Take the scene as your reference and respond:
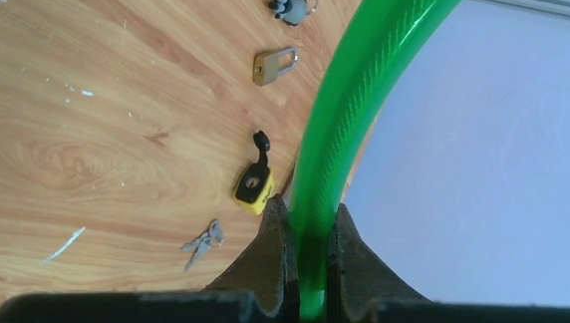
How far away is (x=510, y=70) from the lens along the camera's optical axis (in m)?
0.795

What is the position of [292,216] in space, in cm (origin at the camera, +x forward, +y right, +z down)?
(10.9, 0.2, 1.4)

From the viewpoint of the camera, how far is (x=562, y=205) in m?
0.710

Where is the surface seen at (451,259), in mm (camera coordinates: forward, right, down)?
(763, 304, 179)

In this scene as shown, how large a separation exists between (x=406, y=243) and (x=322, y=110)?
765 millimetres

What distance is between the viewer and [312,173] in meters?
0.096

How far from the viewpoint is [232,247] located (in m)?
0.507

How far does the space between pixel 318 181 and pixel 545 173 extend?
782 mm

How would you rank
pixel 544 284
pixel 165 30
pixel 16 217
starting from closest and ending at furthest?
pixel 16 217
pixel 165 30
pixel 544 284

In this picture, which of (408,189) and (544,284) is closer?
(544,284)

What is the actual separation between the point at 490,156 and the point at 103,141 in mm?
692

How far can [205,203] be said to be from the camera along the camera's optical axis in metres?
0.429

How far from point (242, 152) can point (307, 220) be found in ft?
1.158

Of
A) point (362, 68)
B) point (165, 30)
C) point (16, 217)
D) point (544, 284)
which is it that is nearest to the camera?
point (362, 68)

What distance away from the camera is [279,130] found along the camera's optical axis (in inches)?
19.88

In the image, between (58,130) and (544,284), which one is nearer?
(58,130)

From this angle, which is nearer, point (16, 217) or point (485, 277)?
point (16, 217)

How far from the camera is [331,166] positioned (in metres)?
0.094

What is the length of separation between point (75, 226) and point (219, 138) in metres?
0.149

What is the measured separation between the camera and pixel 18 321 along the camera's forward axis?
0.115 feet

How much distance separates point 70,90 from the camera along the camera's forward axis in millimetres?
269

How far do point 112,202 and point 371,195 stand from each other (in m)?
0.598

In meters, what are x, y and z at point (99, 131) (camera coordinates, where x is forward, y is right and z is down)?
(0.296, -0.123, -0.020)
